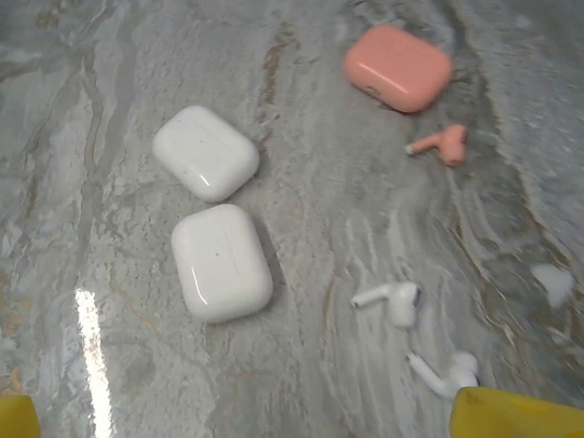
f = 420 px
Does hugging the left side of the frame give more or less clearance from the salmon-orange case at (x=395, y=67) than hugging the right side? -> more
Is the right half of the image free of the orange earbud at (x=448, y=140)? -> no
